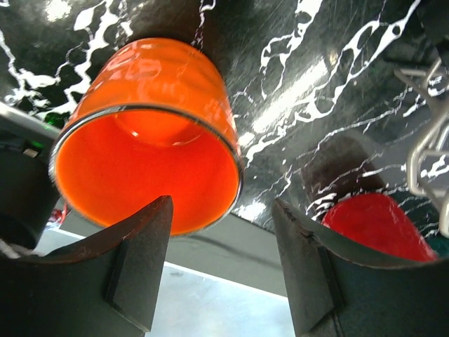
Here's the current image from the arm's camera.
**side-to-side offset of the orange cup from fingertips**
left: 5.5 cm

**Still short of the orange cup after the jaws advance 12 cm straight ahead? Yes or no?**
no

